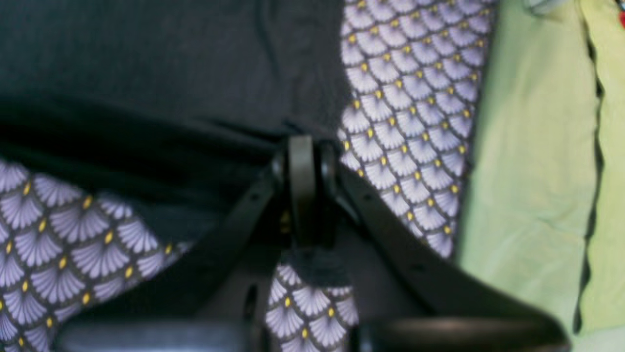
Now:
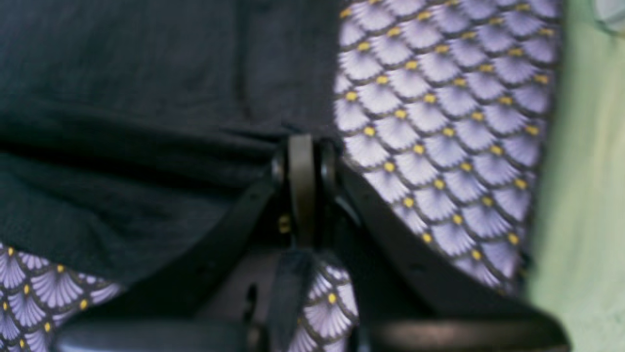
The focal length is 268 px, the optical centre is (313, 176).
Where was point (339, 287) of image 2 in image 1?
hidden
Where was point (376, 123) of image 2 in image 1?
[369, 61]
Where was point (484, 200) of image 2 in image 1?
[443, 125]
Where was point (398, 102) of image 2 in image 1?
[385, 48]
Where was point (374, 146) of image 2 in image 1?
[368, 77]
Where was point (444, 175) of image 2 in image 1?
[417, 104]
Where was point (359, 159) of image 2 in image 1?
[357, 86]
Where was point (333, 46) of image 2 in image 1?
[338, 0]
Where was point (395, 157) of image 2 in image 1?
[383, 88]
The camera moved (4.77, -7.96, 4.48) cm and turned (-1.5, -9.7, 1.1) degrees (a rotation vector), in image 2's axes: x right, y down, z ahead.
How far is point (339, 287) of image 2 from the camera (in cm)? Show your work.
Match in image 1: hidden, so can't triangulate
Depth ≈ 18.6 cm
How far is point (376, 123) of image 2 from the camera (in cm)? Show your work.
Match in image 1: (369, 61)
Lens distortion: small
With the camera's turn undone = (369, 61) rotated by (1.5, 9.7, -1.1) degrees = (417, 45)
Disparity in y = 45 - 123 = -78 px
Pixels from centre = 45 - 176 = -131 px
Depth = (focal length · move down - pixels from centre · move ahead) / disparity = (268 · (-7.96) - (-131) · 4.48) / (-78) = (-2133.28 - (-586.88)) / (-78) = -1546.4 / (-78) = 19.8 cm
